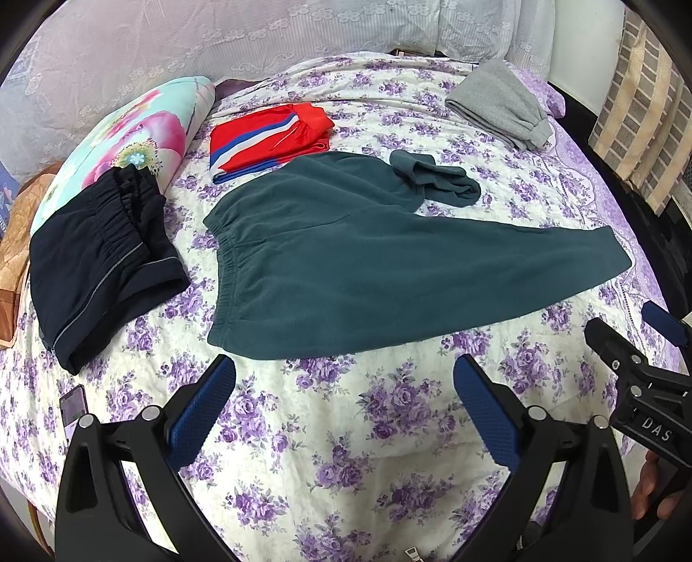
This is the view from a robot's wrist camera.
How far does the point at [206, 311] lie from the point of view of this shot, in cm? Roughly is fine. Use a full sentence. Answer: From where the picture was taken, the point at [206, 311] is about 27 cm away.
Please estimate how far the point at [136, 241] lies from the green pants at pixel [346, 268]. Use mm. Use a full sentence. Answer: The Euclidean distance from the point at [136, 241] to the green pants at pixel [346, 268] measures 256 mm.
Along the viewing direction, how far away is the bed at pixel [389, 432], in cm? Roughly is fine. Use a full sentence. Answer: Along the camera's viewing axis, the bed at pixel [389, 432] is 21 cm out.
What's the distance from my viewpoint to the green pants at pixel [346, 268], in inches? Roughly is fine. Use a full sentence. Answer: The range from the camera to the green pants at pixel [346, 268] is 12 in.
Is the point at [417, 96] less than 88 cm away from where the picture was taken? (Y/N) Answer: Y.
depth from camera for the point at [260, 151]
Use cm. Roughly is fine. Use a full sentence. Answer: Measured from the camera, the point at [260, 151] is 41 cm away.
